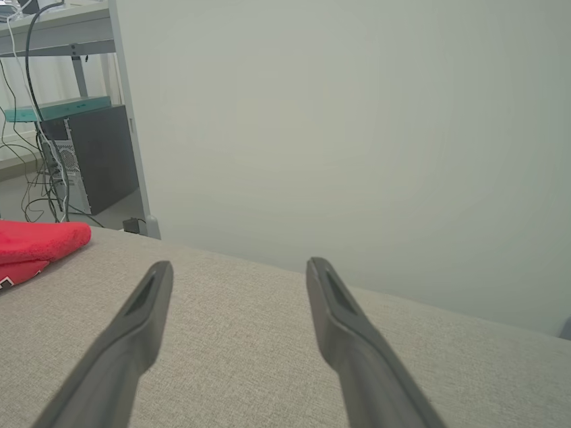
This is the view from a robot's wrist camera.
[INFO] which nearer point <306, 179> vs point <129, 182>: Point <306, 179>
[INFO] real distance point <490, 106> to point <129, 182>: 167 cm
[INFO] closest to lens, point <521, 245> or point <214, 112>: Point <521, 245>
[INFO] depth to point <328, 128>: 61 cm
[INFO] point <214, 112>–point <306, 179> distance: 24 cm
[INFO] more distant: point <283, 288> or point <490, 106>: Point <490, 106>
[INFO] 3D distance between point <283, 288> and point <328, 128>: 33 cm
